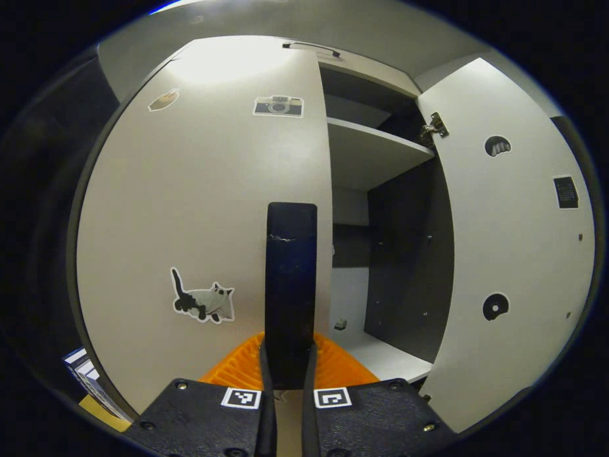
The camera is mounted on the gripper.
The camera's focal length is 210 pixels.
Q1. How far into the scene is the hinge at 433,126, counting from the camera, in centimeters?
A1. about 25.1 centimeters

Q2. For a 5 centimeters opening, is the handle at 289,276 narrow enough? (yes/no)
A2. yes

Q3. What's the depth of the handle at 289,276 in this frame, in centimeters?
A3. about 13.0 centimeters

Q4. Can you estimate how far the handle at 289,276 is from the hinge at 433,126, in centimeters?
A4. about 37.6 centimeters

